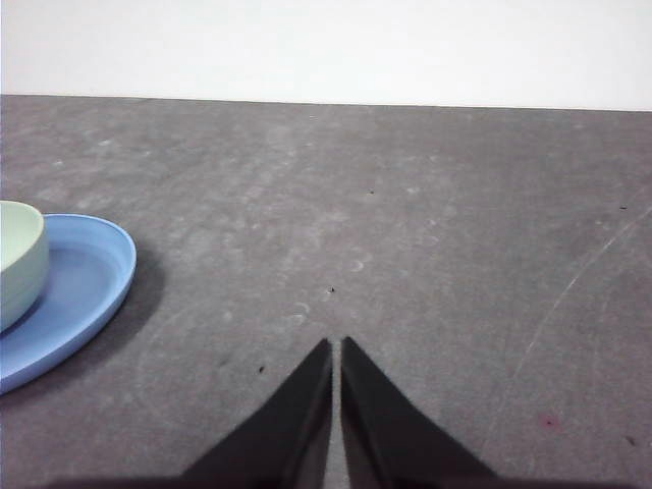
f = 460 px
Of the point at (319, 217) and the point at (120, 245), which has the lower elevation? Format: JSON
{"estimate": "point at (319, 217)"}
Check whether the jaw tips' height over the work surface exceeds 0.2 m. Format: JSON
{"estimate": false}
